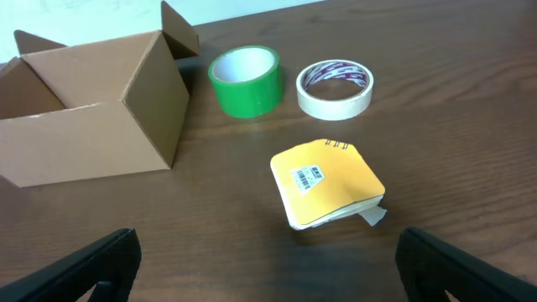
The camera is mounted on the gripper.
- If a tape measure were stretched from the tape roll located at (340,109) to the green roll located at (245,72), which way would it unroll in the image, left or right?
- Left.
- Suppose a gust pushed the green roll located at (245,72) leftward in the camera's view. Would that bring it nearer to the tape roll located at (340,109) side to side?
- No.
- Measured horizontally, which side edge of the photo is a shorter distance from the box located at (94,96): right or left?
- Left.
